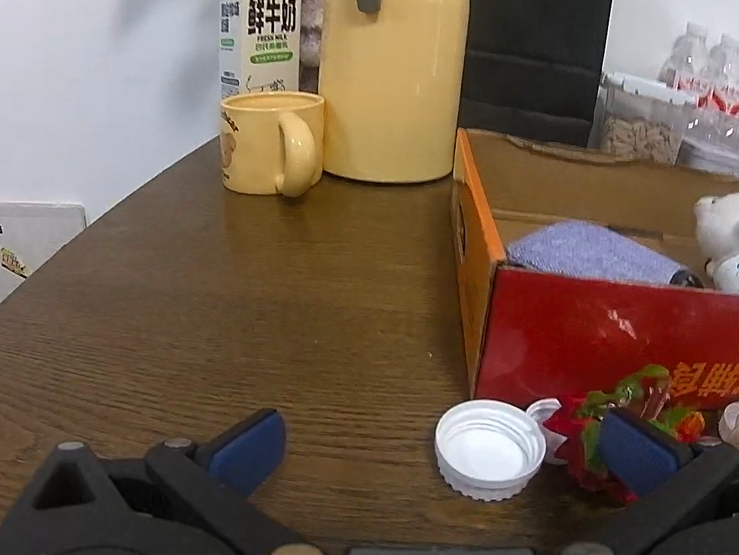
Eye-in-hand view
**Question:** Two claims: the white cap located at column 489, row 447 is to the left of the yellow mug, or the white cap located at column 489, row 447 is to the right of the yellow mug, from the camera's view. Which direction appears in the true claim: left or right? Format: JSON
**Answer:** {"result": "right"}

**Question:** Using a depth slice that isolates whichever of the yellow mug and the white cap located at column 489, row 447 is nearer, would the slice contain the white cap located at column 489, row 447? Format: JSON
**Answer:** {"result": "yes"}

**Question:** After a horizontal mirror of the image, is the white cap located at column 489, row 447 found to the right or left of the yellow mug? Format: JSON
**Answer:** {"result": "left"}

